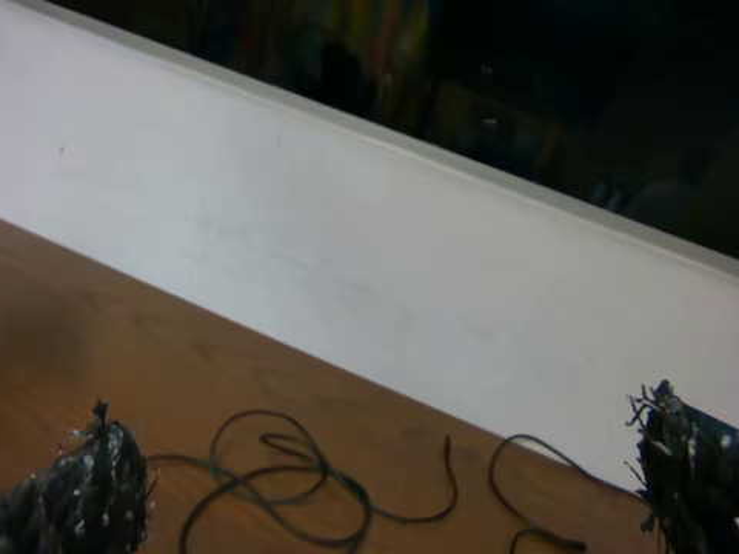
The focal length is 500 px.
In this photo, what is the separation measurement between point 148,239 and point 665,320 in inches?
31.86

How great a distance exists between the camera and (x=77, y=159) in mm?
825

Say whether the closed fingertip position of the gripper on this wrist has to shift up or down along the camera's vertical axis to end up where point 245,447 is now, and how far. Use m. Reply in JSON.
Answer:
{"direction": "down", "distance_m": 0.168}

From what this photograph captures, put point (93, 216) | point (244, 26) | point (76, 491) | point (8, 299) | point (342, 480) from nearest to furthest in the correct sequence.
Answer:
1. point (76, 491)
2. point (342, 480)
3. point (8, 299)
4. point (244, 26)
5. point (93, 216)

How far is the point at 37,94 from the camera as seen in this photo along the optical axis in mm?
808

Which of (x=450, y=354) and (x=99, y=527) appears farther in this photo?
(x=450, y=354)

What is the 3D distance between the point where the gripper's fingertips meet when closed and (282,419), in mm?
600

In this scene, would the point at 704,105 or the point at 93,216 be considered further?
the point at 93,216

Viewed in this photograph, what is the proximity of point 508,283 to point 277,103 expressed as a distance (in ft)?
1.406

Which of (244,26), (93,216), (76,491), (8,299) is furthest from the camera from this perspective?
(93,216)

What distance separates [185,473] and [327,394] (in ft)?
0.831

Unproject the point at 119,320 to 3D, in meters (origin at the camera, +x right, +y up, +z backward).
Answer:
(-0.368, -0.065, -0.739)

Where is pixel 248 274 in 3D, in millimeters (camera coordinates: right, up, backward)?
(-195, 4, -814)

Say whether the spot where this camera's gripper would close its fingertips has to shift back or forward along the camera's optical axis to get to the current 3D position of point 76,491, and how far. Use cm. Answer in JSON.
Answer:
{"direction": "back", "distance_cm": 1.8}

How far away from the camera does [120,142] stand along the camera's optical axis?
80.1cm

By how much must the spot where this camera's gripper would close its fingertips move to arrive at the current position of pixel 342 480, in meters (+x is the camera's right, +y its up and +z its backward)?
(-0.033, -0.209, -0.502)

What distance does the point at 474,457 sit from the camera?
722 millimetres

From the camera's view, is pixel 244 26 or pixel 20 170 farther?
pixel 20 170

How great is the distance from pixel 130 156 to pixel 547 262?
2.190 feet

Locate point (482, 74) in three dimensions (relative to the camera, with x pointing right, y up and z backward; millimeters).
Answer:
(158, 282, -689)

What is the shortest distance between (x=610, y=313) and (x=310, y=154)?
0.492 metres

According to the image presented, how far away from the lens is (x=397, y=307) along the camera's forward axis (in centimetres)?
77.3

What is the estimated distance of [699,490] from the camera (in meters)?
0.070

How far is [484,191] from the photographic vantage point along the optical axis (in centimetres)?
70.0

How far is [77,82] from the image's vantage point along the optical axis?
0.789 meters

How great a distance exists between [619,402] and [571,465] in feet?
0.423

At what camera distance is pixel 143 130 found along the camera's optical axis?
78.6cm
